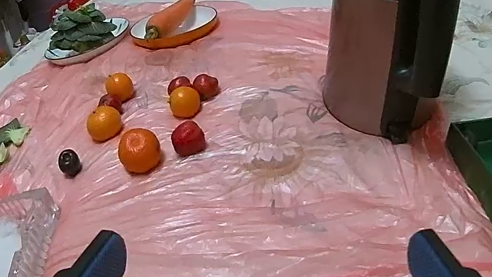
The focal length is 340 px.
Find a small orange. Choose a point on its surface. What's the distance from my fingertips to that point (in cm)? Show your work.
Where the fingertips would meet: pixel (269, 226), depth ≈ 12.9 cm
Small orange: pixel (139, 150), depth ≈ 31.1 cm
Forward = object depth − fingertip depth = 31.1 − 12.9 = 18.2 cm
Right of the fingertips ≈ -12.6 cm
Down from the fingertips ≈ -2.0 cm
Distance = √(forward² + right² + down²) = √(18.2² + (-12.6)² + (-2.0)²) = 22.2 cm
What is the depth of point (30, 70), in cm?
56.2
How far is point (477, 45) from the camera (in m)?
0.493
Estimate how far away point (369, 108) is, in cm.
35.5
